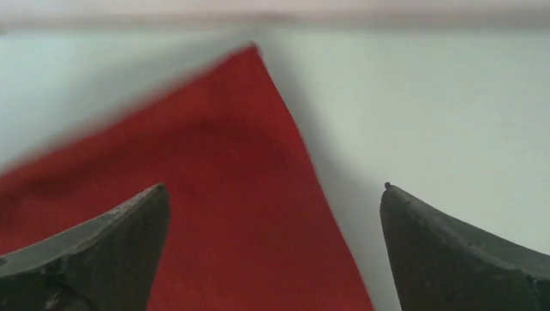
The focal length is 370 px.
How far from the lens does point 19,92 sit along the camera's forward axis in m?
0.378

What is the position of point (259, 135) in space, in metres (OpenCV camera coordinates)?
(-0.012, -0.015, 0.285)

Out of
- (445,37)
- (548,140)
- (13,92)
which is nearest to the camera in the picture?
(548,140)

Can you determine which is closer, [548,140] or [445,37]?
[548,140]

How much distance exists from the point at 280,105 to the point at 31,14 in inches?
10.54

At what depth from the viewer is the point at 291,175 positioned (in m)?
0.278

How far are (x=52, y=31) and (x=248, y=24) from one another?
0.706 feet

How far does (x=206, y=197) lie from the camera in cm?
29.9

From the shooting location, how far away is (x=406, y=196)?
0.419ft

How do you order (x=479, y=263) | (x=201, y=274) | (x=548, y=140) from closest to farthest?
(x=479, y=263) < (x=548, y=140) < (x=201, y=274)

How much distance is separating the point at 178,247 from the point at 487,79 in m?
0.257

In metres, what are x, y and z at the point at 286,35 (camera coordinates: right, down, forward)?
(0.009, -0.094, 0.289)

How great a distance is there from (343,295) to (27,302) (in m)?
0.225

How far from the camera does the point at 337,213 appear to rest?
0.267 metres

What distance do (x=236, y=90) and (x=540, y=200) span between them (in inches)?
8.65

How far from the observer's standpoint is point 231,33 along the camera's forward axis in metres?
0.305

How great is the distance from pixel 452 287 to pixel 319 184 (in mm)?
184

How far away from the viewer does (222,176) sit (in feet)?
0.983

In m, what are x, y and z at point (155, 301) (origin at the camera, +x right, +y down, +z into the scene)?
(-0.095, 0.116, 0.295)

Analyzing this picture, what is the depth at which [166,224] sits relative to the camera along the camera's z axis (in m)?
0.147

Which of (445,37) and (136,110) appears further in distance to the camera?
(136,110)

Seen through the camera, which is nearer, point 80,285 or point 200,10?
point 80,285

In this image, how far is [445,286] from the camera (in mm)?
93
